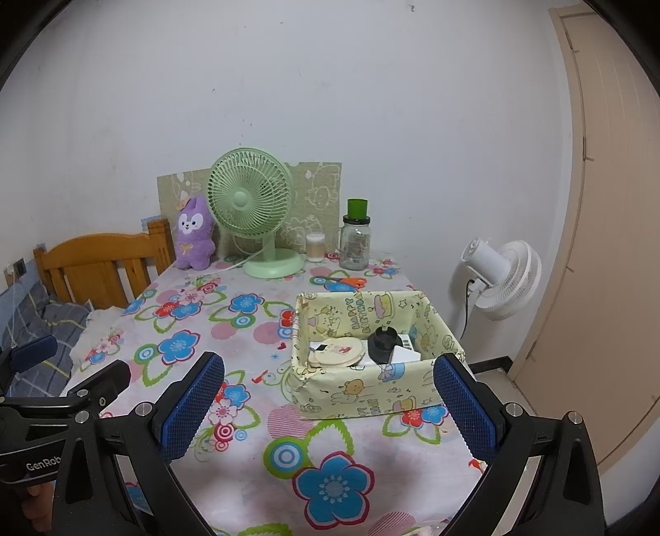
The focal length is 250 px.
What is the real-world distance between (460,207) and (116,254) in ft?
4.06

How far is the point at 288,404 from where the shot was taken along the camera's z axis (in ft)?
0.99

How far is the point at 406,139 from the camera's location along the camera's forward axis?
65.4 cm

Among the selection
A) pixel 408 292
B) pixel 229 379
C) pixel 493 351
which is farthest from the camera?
pixel 493 351

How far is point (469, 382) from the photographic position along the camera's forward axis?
0.08 m

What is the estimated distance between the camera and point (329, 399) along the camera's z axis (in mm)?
247

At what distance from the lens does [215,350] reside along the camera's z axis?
1.268 ft

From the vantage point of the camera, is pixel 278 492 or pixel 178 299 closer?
pixel 278 492

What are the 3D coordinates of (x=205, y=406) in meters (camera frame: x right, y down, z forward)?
(-0.047, 0.048, 0.082)

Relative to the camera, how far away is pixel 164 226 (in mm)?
678

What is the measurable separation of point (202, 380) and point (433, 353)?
305 mm

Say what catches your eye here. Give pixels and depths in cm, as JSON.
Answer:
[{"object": "round cream compact", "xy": [336, 351], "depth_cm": 35.2}]

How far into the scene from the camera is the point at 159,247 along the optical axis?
69.5 centimetres

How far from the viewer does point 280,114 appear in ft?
1.97

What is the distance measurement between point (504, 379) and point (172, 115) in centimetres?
193.7

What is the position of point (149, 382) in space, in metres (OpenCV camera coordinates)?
(-0.279, 0.155, 0.304)

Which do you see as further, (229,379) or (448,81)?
(448,81)

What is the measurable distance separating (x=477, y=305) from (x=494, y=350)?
63.3cm
